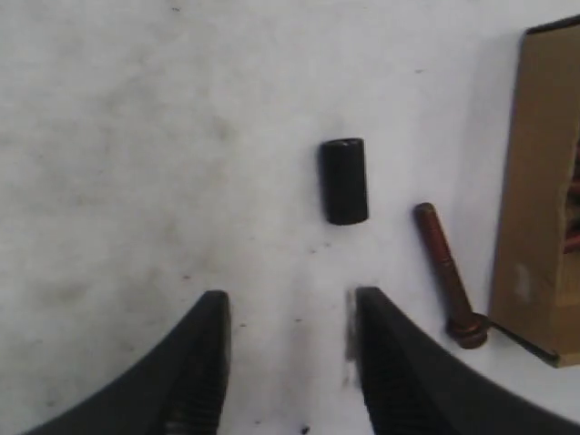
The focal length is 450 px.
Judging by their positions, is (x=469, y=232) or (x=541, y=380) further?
(x=541, y=380)

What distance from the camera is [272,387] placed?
19.6cm

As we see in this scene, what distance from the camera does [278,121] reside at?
0.173 m

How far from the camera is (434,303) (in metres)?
0.219

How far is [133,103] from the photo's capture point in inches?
6.06

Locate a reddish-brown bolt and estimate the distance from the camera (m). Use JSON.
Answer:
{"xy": [445, 267], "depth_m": 0.208}

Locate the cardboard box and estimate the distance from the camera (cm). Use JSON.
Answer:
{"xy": [536, 200], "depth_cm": 20.4}

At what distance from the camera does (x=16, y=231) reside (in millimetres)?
149

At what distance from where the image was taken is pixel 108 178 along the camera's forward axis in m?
0.156

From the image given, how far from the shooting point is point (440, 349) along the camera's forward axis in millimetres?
87

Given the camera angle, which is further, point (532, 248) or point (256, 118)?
point (532, 248)

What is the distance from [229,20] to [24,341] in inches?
5.25

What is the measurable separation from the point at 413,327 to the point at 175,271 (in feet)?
0.337

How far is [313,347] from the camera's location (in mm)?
199

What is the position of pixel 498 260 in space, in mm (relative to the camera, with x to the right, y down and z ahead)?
(104, 21, 225)

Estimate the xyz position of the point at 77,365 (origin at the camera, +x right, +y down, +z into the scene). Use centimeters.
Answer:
(-7.6, 5.3, 16.5)

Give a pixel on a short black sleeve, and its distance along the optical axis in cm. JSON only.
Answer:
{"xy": [344, 179], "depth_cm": 17.5}

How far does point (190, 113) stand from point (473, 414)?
0.432 ft

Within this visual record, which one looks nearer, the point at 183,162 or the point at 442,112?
the point at 183,162

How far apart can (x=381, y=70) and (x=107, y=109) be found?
0.355 ft
